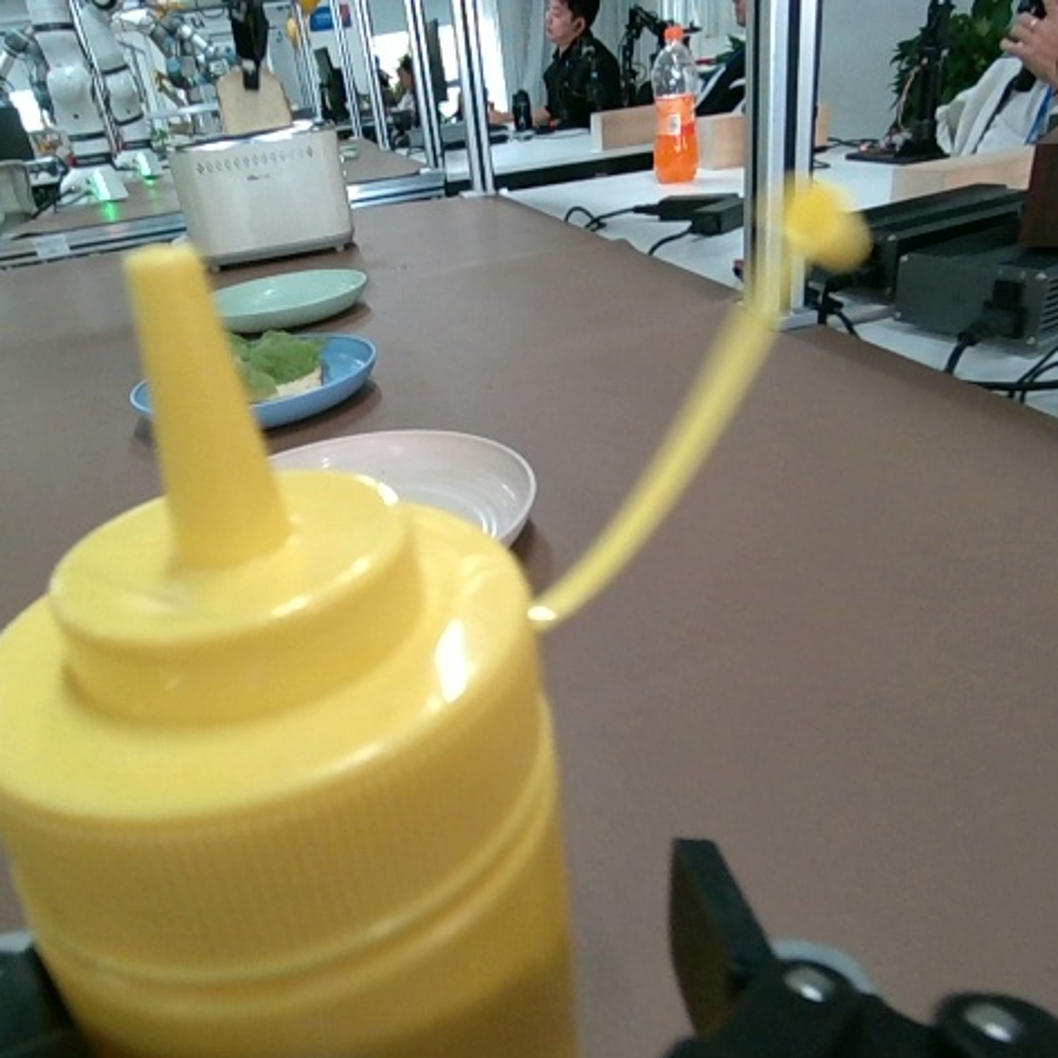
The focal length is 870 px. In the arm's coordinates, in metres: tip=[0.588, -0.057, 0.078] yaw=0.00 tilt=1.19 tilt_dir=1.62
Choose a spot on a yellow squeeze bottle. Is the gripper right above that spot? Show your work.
Yellow squeeze bottle: at (261, 762)
Where the gripper would land: below the image
Offset right in the image ≈ -0.001 m
Offset up in the image ≈ -0.054 m, ignoring height (the point only appears above the landing spot because of the viewpoint)
Image right, in the arm's axes = (cos(yaw), sin(yaw)) = (cos(0.00), sin(0.00)) = (1.000, 0.000)
Image up, in the arm's axes = (-sin(yaw), cos(yaw)) = (0.000, 1.000)
Move = offset right · image right + offset up · image up = -0.001 · (1.000, 0.000) + (-0.054) · (0.000, 1.000) = (-0.001, -0.054) m
Goal = tip + move = (0.588, -0.057) + (-0.001, -0.054) = (0.587, -0.111) m
Distance to move = √((-0.001)² + (-0.054)²) = 0.054 m
Lined up (within 0.02 m)? 0.054 ≥ 0.02, so no
